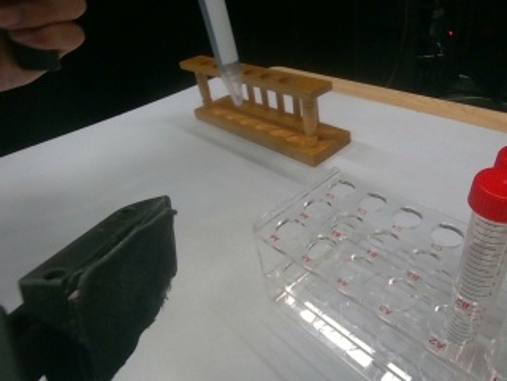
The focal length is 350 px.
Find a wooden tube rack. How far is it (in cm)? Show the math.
Pixel: (276, 118)
Edge pixels: (256, 142), (271, 70)
Size in the image = √((271 − 256)² + (142 − 70)²) = 74 px
Physical size ≈ 8.9 cm
Distance = focal length × physical size / size in the image = 350 × 8.9 / 74 = 42.1 cm
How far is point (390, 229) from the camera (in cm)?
19.2
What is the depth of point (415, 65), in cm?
162.8
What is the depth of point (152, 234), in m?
0.075
